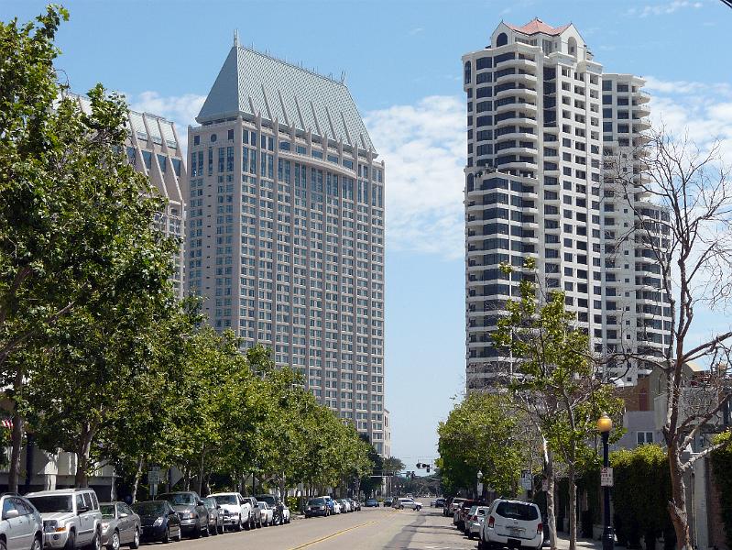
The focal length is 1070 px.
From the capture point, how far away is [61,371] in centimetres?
3422

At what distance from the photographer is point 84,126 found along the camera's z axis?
2719 cm

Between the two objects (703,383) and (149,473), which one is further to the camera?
(149,473)

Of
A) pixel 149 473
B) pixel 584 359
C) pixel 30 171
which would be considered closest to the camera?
pixel 30 171

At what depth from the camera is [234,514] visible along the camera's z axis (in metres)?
50.8

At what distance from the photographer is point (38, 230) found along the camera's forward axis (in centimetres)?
2248

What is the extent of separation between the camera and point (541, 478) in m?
57.8

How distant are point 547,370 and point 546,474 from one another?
216 inches

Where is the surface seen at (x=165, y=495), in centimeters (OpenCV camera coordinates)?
(-842, 924, 4475)

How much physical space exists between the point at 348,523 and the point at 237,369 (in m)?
11.1

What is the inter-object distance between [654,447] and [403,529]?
75.2 feet

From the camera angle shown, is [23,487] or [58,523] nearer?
[58,523]

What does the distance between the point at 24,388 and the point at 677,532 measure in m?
22.8

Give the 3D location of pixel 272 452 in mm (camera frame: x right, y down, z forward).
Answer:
(-6006, 11393, 68562)

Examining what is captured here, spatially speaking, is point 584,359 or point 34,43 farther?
point 584,359

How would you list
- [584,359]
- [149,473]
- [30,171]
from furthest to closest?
[149,473] > [584,359] > [30,171]

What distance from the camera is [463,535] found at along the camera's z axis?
54.3 meters

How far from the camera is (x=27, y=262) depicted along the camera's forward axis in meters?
23.4

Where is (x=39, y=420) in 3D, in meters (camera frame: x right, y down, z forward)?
(-11.02, 4.90, 36.03)

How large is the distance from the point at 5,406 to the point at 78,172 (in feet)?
89.0

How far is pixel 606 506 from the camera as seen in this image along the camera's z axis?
30.1 metres

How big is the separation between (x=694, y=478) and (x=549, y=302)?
7.32 m

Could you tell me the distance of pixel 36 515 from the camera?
78.7ft
